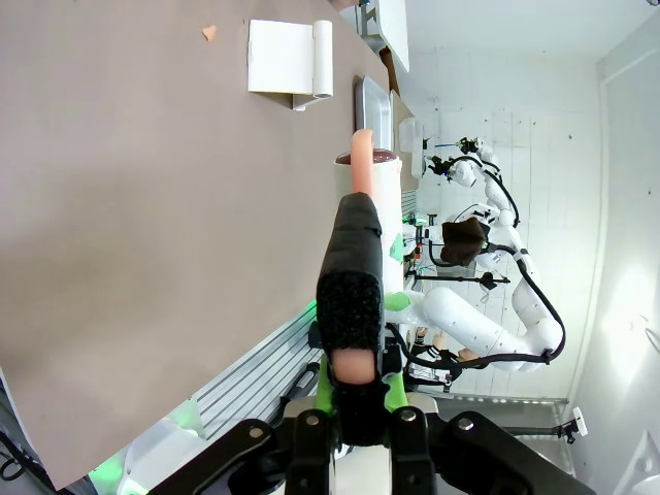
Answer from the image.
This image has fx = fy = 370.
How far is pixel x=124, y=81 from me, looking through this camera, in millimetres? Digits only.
259
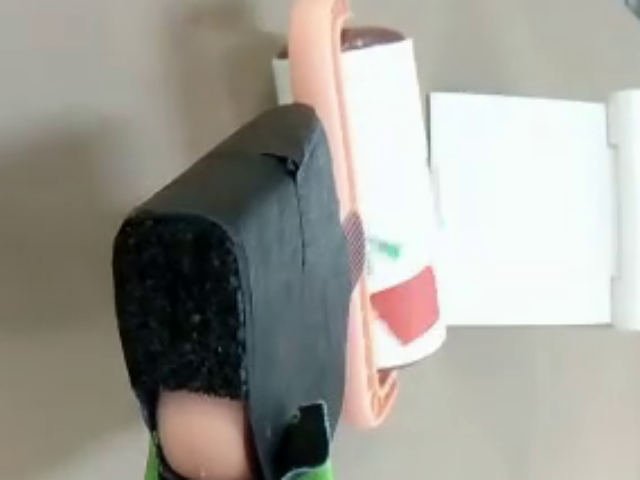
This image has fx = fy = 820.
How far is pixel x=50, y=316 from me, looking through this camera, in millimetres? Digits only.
196
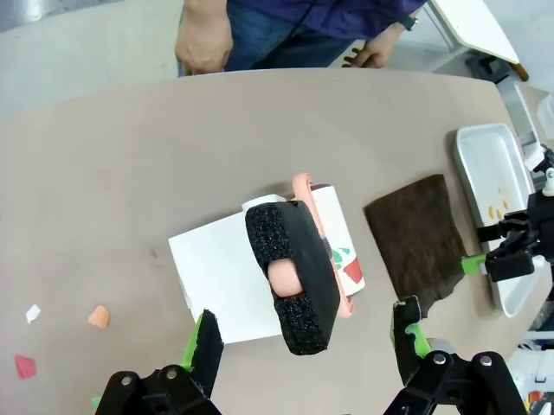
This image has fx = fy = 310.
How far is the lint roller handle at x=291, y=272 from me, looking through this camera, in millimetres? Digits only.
150
